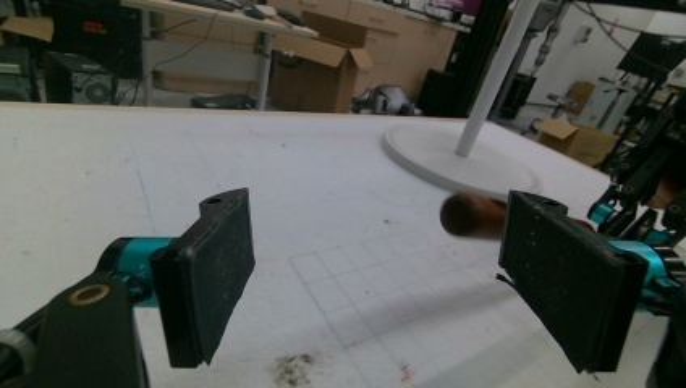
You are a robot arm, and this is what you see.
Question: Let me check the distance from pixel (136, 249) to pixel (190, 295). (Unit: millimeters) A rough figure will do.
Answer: 19 millimeters

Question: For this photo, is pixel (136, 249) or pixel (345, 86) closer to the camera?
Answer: pixel (136, 249)

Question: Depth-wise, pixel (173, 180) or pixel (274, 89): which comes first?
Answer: pixel (173, 180)

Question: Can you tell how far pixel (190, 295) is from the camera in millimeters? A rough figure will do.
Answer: 67 millimeters

